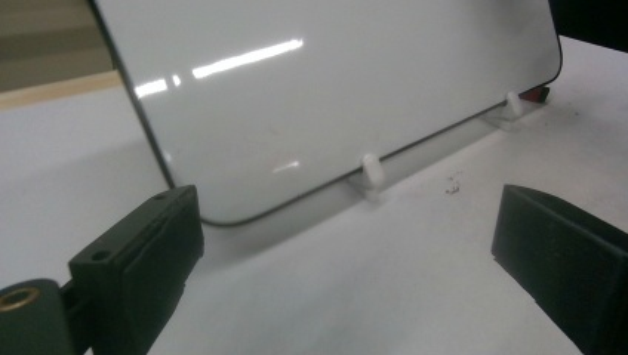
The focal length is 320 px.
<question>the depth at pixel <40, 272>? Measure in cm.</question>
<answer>That's 18.7cm.</answer>
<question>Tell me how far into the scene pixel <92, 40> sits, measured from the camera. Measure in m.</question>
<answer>About 1.142m from the camera.</answer>
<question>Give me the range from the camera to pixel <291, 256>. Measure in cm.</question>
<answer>I'd estimate 19.9cm.</answer>
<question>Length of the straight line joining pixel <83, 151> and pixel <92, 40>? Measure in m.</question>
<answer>1.165m or so.</answer>
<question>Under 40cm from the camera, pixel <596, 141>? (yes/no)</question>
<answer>yes</answer>
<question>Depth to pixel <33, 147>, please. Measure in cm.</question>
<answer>Depth: 26.6cm.</answer>
